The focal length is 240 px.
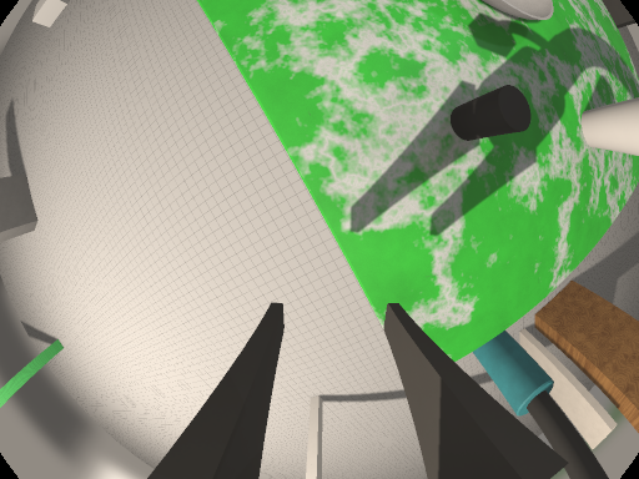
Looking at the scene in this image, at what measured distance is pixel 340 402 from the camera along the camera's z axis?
1.049 metres

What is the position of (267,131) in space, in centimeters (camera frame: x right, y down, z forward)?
(-17.4, -36.2, 73.3)

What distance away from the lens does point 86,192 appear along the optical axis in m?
0.784

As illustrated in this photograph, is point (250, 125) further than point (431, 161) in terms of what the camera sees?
Yes

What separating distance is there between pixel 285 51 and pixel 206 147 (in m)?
0.738

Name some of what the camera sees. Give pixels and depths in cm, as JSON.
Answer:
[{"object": "cylinder", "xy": [492, 115], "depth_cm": 10.2}]

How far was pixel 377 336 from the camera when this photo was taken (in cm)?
92.9

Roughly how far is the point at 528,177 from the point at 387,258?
0.162 metres

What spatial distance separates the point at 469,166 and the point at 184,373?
147.6 cm

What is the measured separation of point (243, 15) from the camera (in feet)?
0.423

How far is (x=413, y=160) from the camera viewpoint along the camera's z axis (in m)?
0.160

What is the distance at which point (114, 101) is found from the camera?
0.675 meters

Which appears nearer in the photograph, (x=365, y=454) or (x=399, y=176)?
(x=399, y=176)

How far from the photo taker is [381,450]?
1228 mm

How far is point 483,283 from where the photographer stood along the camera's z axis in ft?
0.608

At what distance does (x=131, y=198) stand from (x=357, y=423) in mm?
1659

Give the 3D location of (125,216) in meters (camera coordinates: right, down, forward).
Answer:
(-0.861, -0.102, 0.814)

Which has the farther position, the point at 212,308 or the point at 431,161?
the point at 212,308
